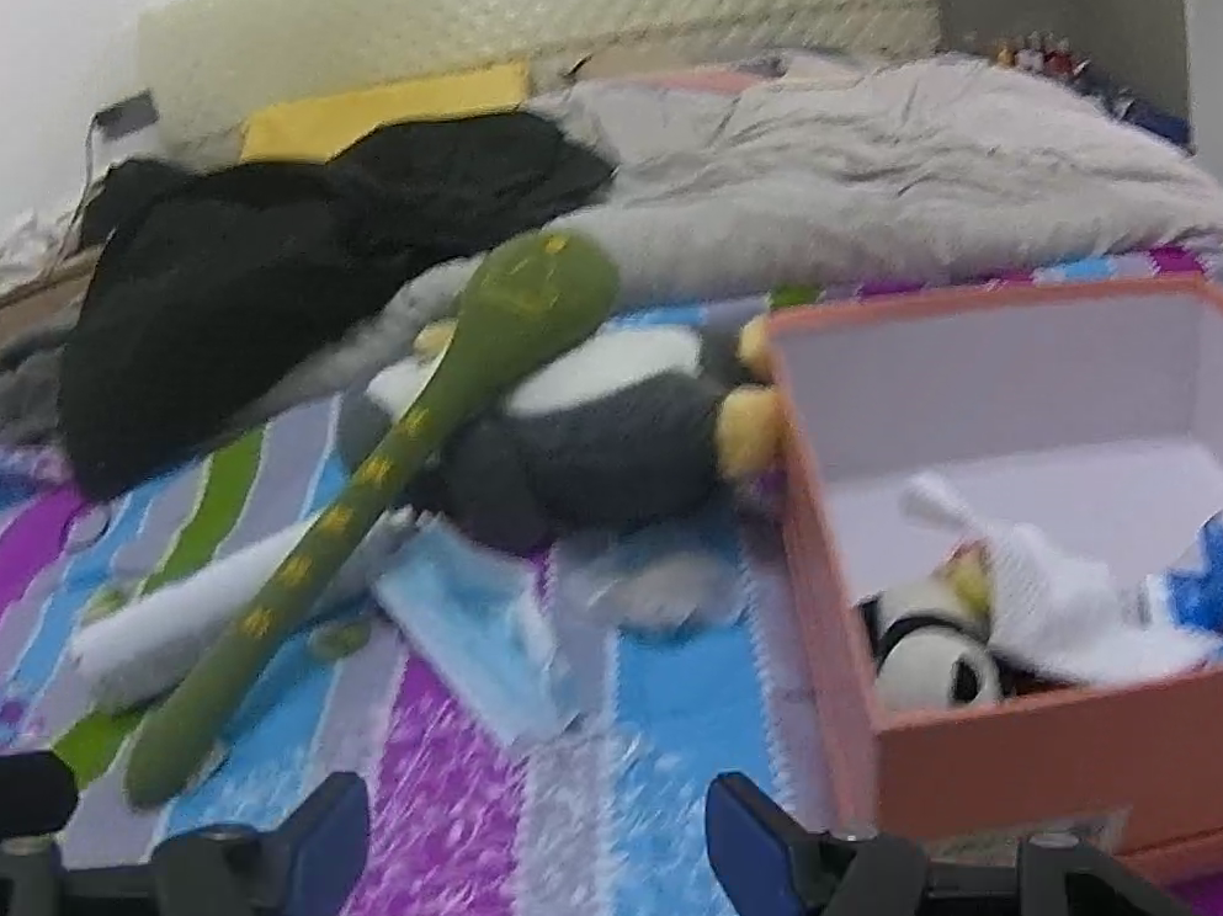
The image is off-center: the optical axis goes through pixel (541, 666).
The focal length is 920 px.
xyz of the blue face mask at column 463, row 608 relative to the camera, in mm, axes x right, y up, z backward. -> -41, -20, -525
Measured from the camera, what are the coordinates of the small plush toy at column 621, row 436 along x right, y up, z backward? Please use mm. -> 46, 75, -492
